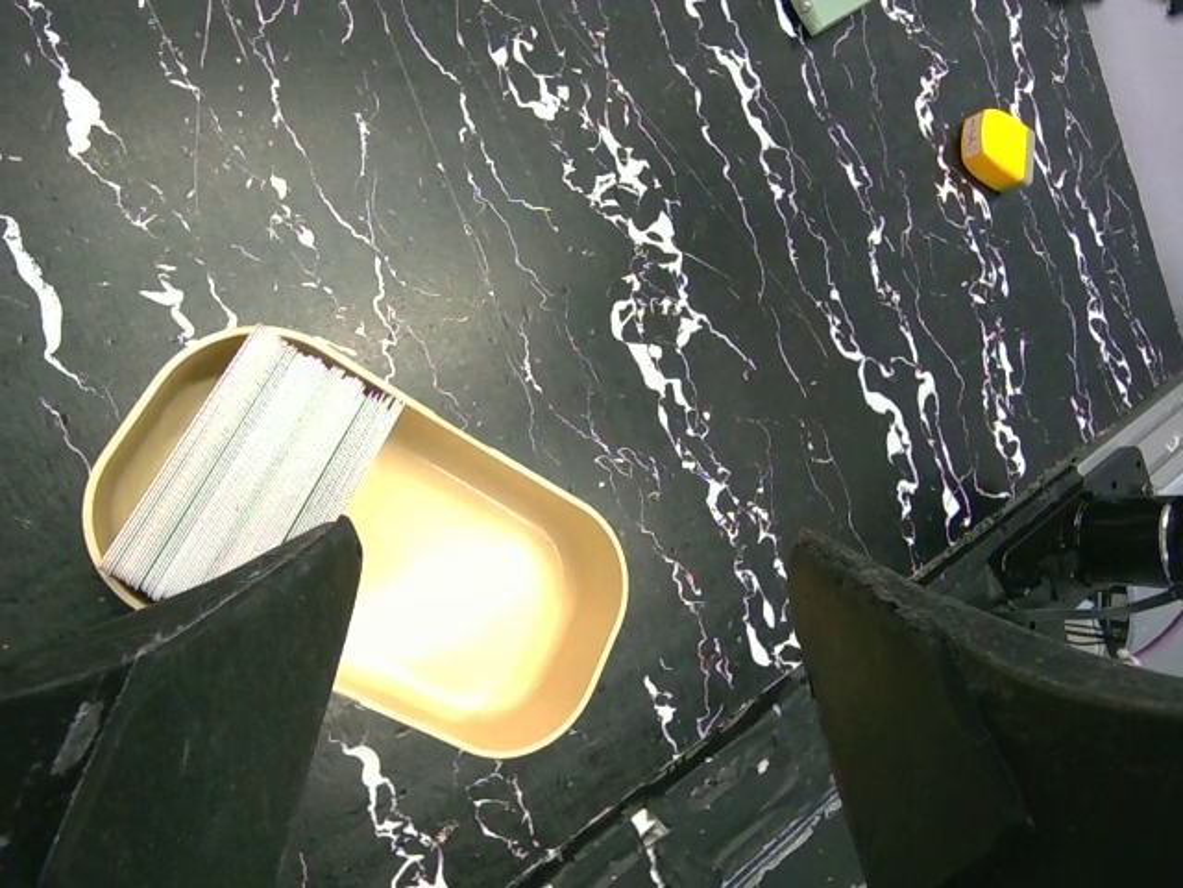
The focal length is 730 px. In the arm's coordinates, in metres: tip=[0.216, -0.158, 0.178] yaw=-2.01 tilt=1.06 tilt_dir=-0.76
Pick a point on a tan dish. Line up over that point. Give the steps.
Tan dish: pixel (494, 578)
Going straight down, the gripper lands at: (380, 534)
Gap right in the picture ≈ 0.048 m
Gap up in the picture ≈ -0.018 m
Picture right, in the arm's axes = (cos(yaw), sin(yaw)) = (cos(-2.01), sin(-2.01)) = (-0.425, -0.905)
Picture up, in the arm's axes = (-sin(yaw), cos(yaw)) = (0.905, -0.425)
Move = gap right × picture right + gap up × picture up = 0.048 × (-0.425, -0.905) + (-0.018) × (0.905, -0.425) = (-0.037, -0.036) m
Goal = tip + move = (0.216, -0.158) + (-0.037, -0.036) = (0.179, -0.194) m
Length of the move = √((-0.037)² + (-0.036)²) = 0.052 m
Lined up already (within 0.02 m)? 0.052 ≥ 0.02, so no
